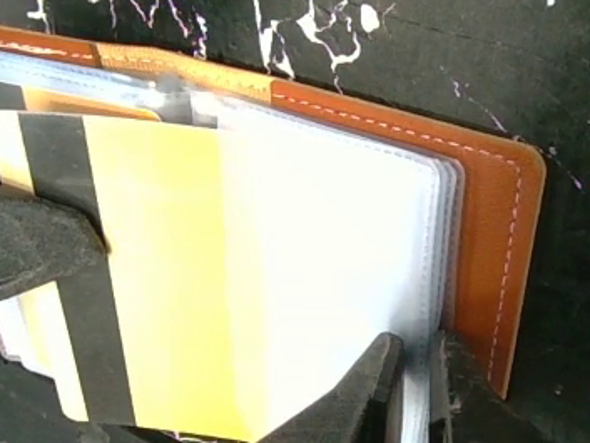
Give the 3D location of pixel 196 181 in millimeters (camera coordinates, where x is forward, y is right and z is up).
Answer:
(161, -20, 8)

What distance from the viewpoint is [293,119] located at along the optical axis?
0.14 meters

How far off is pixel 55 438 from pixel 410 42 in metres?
0.24

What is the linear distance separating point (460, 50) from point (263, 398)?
10.0 cm

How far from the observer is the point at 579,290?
0.13 m

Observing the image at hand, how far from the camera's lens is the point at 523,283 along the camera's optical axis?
133 mm

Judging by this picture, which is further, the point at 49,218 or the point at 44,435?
the point at 44,435

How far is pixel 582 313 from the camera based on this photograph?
12.8cm

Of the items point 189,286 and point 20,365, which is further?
point 20,365

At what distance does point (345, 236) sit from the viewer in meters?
0.15

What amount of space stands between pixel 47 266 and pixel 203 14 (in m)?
0.06

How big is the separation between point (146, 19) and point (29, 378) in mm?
175

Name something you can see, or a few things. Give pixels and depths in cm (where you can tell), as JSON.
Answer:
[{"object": "brown card holder", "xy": [502, 239], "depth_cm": 13.1}, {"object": "clear sleeve", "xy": [330, 239]}, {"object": "gold card", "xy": [169, 274], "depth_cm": 17.3}]

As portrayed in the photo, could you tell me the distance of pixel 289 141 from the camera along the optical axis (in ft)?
0.47

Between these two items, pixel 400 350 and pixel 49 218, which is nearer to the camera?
pixel 400 350

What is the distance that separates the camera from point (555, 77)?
0.11 metres

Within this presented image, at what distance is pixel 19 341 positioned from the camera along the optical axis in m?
0.20

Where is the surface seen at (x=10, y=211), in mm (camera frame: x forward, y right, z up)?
(165, -57, 2)
